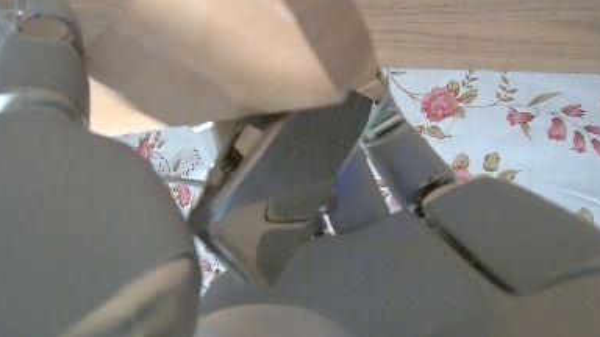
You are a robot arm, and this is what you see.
<question>How far does the point at 388,3 lie from the point of view of this shot? No need to be exact. Reply in plain English.</question>
<answer>The range from the camera to the point at 388,3 is 42 centimeters.</answer>
<question>Estimate the camera's range to the point at 585,128. No need to be exact. Reply in plain English.</question>
<answer>From the viewpoint of this photo, the point at 585,128 is 43 centimeters away.</answer>
<question>In this picture, how far from the camera is the point at 514,97? No need to be exact. Reply in plain English.</question>
<answer>The range from the camera to the point at 514,97 is 46 centimeters.</answer>
<question>The point at 511,109 — depth? No need to be exact. Reply in plain English.</question>
<answer>From the viewpoint of this photo, the point at 511,109 is 46 centimeters away.</answer>
<question>If I'm looking through this camera, how far away is the point at 494,138? No need to be exact. Reply in plain English.</question>
<answer>The camera sees the point at 494,138 at a depth of 46 centimeters.</answer>
<question>Tell me the distance from the camera to the point at 592,70. No need to be exact. Reply in plain English.</question>
<answer>The distance between the lens and the point at 592,70 is 44 centimeters.</answer>
<question>Less than 30 centimeters from the camera: is that where the point at 524,94 is? True or false?</question>
<answer>false</answer>
<question>What is the direct line distance between the point at 585,128 and the point at 511,109? No need to be exact. Reply in plain English.</question>
<answer>A string stretched from the point at 585,128 to the point at 511,109 would measure 7 centimeters.</answer>
